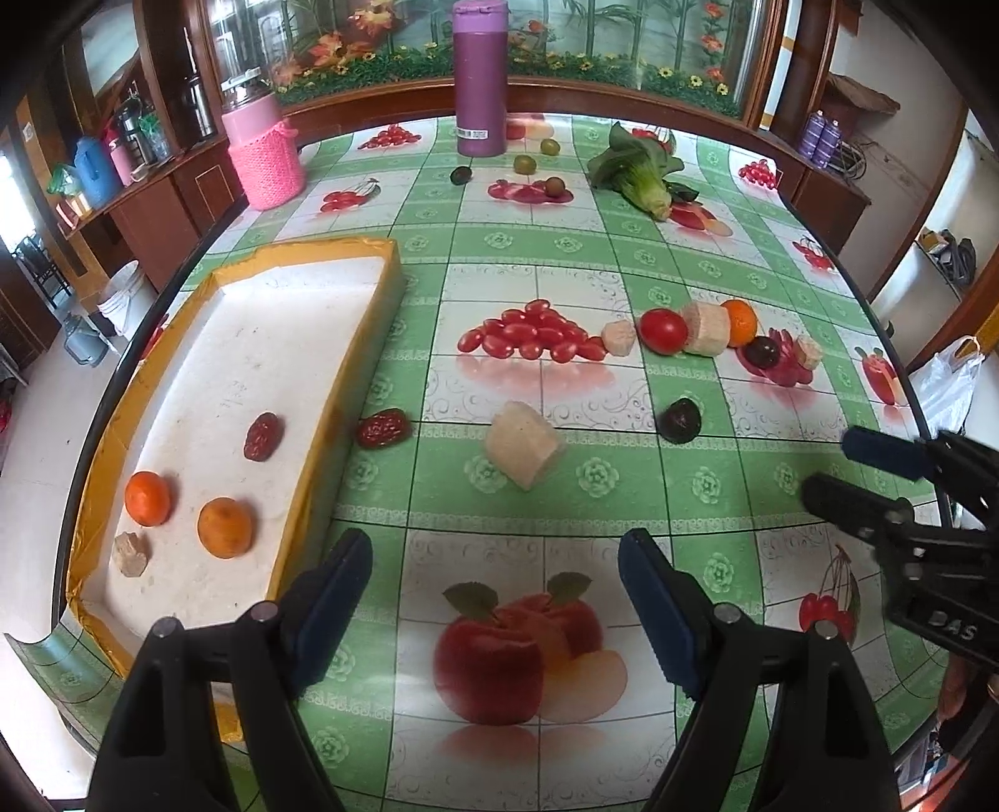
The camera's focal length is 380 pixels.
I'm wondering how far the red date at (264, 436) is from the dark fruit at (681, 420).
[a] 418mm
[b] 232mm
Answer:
b
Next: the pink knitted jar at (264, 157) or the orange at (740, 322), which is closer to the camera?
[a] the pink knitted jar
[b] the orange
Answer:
b
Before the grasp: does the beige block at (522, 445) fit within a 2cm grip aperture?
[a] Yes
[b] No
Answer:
b
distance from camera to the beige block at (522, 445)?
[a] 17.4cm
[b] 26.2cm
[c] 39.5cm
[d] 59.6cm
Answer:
a
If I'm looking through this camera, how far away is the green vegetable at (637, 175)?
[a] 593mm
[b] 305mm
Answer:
b
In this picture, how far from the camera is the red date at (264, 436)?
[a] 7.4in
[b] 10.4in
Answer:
a
